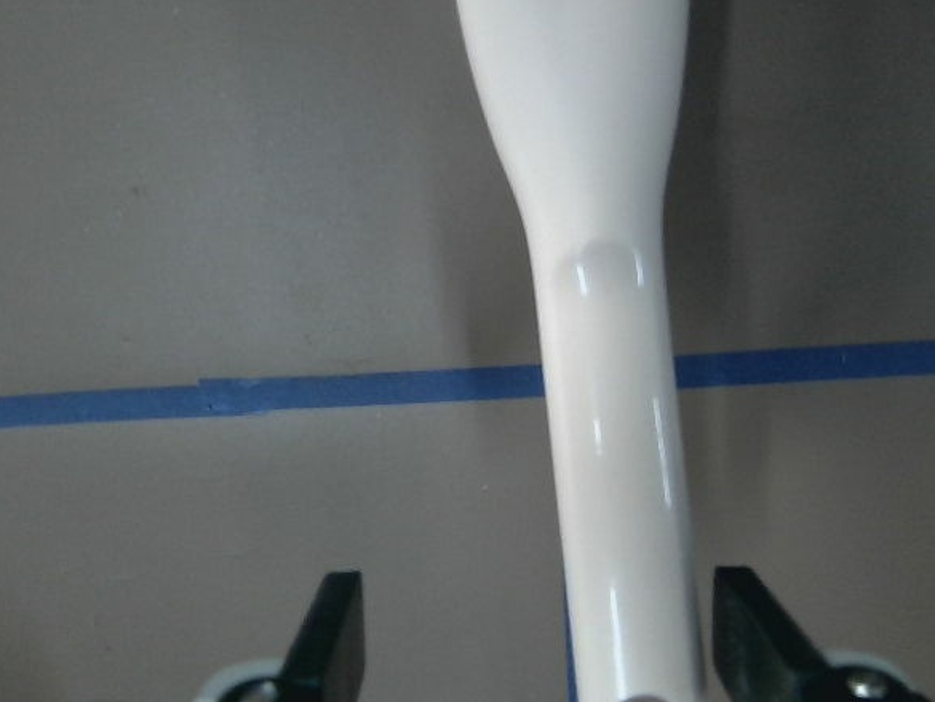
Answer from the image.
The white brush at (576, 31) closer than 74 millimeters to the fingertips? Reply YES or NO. NO.
